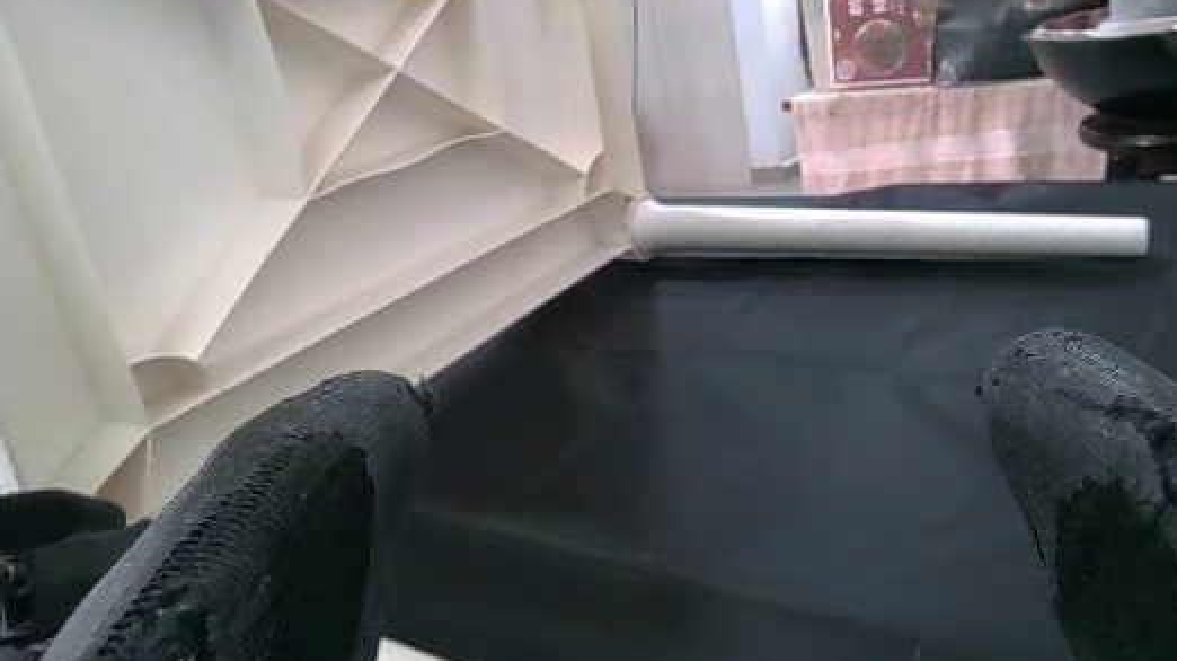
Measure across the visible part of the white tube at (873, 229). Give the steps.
Physical size: about 34.5 cm
Opposite edges: (630, 227), (1148, 232)
Size in the image = sqrt((1148 - 630)^2 + (232 - 227)^2) = 518 px
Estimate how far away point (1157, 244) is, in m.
0.602
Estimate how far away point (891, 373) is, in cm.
48.1
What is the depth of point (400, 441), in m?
0.087
